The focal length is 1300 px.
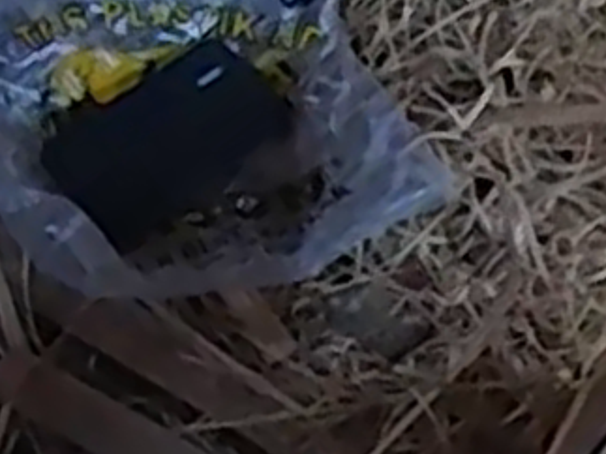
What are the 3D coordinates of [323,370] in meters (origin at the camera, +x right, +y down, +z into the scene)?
(0.012, 0.081, 0.736)

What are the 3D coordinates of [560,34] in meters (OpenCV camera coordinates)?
(0.162, -0.122, 0.840)

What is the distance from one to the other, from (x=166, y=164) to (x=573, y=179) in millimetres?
248

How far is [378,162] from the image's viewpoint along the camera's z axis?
80.2 cm

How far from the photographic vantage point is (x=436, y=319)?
30.02 inches

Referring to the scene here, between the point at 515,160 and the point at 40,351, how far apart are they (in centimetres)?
31.1

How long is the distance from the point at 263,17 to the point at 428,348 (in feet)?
0.83

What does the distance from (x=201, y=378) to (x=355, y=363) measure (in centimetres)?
8.7

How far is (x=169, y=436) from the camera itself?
730 millimetres

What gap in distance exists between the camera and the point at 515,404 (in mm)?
740

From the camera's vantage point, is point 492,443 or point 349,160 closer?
point 492,443

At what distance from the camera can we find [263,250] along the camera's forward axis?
770 mm

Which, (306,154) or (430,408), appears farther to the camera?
(306,154)

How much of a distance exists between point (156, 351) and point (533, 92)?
0.951ft

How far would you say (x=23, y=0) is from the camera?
77.4cm

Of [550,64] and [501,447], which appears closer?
[501,447]

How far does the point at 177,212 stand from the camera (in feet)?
2.54

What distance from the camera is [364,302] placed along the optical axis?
2.515ft

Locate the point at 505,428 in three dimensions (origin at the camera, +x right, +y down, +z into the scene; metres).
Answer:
(0.113, 0.113, 0.734)

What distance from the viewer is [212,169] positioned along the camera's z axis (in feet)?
2.60

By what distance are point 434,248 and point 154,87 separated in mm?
202
